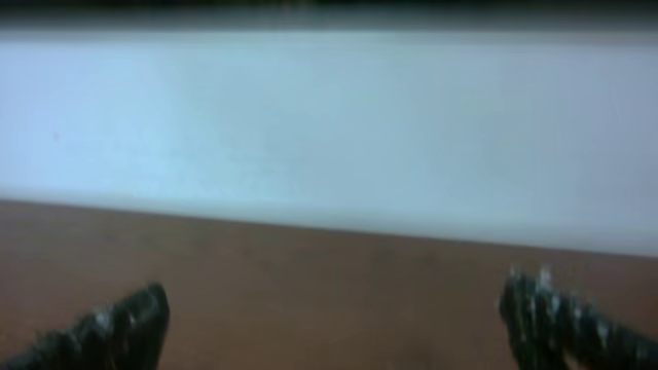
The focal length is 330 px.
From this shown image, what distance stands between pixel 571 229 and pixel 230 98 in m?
0.690

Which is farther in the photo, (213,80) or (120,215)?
(120,215)

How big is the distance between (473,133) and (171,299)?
55.8cm

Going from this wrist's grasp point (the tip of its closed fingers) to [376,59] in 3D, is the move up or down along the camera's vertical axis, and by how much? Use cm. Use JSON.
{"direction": "up", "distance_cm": 24.4}

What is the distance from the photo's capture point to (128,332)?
0.077 m

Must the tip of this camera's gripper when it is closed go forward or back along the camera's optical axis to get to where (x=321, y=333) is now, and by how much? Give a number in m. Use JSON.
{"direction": "forward", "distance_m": 0.339}

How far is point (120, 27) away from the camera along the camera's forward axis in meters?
0.603

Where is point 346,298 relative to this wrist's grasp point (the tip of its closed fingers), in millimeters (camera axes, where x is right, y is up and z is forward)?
(32, -136, 400)

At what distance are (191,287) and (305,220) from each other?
266 millimetres

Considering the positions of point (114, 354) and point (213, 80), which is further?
point (213, 80)

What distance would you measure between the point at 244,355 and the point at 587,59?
660mm

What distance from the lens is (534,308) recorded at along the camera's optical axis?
0.260ft

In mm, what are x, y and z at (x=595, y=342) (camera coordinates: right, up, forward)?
(51, -30, 62)

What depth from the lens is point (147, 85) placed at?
0.638 meters

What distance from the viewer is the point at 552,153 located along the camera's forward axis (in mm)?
579

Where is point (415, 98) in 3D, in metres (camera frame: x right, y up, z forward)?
(0.156, 0.148, 0.576)

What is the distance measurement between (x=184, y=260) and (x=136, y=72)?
0.370 meters

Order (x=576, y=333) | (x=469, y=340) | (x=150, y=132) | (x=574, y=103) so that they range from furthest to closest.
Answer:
(x=150, y=132) > (x=574, y=103) > (x=469, y=340) > (x=576, y=333)

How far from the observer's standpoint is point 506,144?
0.584 m

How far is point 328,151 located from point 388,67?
18.4cm

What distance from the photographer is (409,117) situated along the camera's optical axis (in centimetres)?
59.0

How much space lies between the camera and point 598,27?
0.500 metres

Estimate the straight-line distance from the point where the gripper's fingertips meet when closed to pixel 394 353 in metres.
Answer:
0.371

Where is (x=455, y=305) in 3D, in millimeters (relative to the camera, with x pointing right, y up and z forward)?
(191, -180, 488)

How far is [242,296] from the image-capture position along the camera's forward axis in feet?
1.616

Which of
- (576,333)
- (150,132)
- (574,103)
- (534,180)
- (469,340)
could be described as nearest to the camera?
(576,333)
